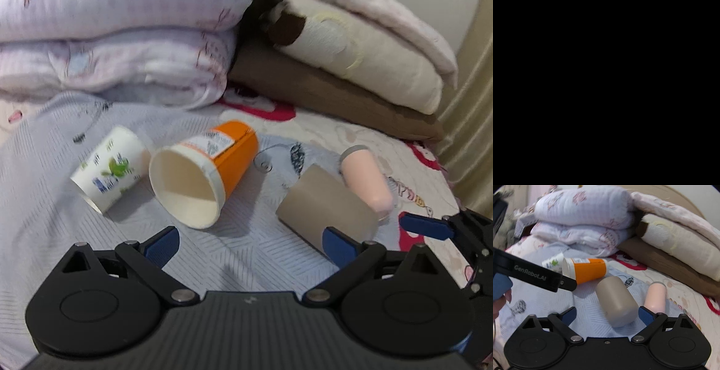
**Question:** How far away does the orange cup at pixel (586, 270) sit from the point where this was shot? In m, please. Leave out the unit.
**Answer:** 0.288

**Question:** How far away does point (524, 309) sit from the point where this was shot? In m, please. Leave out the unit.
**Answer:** 0.223

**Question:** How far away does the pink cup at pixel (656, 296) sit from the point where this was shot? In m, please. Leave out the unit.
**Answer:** 0.259

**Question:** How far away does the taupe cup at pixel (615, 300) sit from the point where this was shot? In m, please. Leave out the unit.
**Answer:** 0.218

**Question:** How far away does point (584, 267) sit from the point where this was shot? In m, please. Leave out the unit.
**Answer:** 0.284

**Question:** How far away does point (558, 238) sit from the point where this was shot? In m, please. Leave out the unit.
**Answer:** 0.503

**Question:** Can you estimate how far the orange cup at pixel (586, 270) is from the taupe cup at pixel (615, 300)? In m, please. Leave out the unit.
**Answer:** 0.125

